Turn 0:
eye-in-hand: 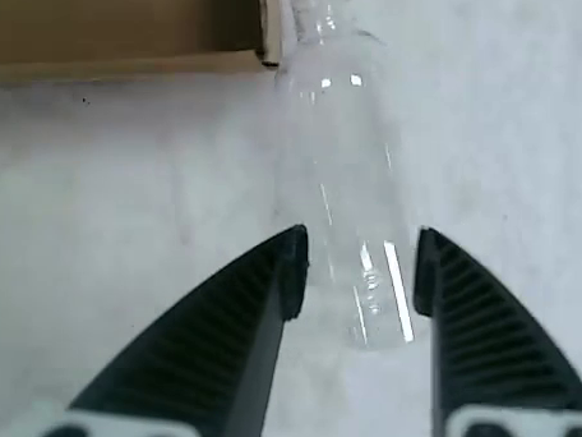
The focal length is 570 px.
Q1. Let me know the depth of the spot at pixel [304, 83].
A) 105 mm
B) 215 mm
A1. B

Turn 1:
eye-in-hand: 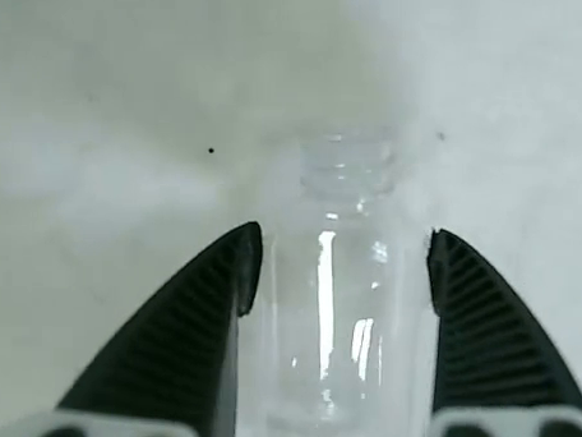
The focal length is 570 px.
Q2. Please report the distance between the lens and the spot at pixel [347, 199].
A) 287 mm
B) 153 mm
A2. B

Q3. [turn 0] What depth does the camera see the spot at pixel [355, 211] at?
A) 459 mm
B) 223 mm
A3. B

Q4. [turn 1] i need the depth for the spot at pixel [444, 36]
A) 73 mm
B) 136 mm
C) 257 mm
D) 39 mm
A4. B

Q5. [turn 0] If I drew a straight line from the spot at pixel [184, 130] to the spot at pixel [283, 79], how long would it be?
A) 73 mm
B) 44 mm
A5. B

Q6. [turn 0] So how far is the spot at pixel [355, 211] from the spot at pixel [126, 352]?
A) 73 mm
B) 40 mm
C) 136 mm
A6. C

